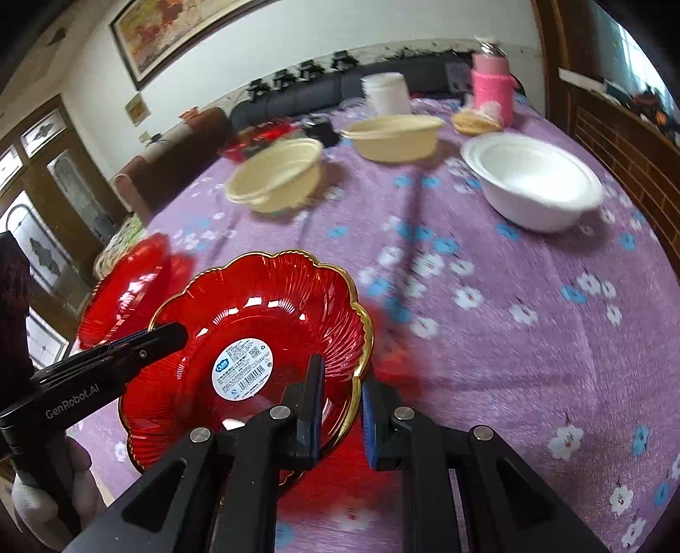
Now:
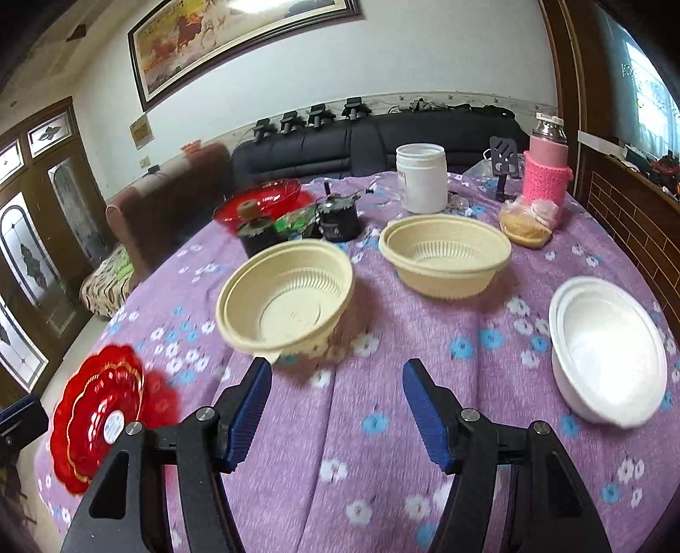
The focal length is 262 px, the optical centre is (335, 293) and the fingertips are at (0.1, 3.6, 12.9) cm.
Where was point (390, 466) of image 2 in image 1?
[347, 253]
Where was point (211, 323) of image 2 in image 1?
[220, 213]
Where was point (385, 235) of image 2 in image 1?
[348, 128]
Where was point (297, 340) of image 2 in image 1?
[281, 185]
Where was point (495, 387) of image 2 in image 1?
[433, 206]
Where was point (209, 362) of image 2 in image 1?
[219, 232]
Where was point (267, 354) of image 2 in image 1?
[260, 198]
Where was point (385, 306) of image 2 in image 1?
[350, 173]
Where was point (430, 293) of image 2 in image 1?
[383, 160]
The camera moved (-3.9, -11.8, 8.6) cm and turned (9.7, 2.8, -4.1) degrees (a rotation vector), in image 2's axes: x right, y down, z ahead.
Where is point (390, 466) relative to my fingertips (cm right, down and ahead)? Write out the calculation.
In image 1: (347, 253)
Lens distortion: too large to triangulate
Depth ≈ 15.2 cm
Right of the camera ≈ 3.8 cm
Down from the camera ≈ 12.1 cm
Offset = (right, down, depth) - fingertips = (3.8, 12.1, 15.2) - (0.1, 3.6, 12.9) = (3.7, 8.5, 2.3) cm
If I closed now, would that point be between the fingertips? no
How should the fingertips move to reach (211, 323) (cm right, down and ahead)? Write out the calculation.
In image 1: (220, 213)
Lens distortion: too large to triangulate
Depth ≈ 30.4 cm
Right of the camera ≈ -15.9 cm
Down from the camera ≈ 3.8 cm
Offset = (right, down, depth) - fingertips = (-15.9, 3.8, 30.4) - (0.1, 3.6, 12.9) = (-16.0, 0.2, 17.5) cm
If I closed now, would that point be between the fingertips? no
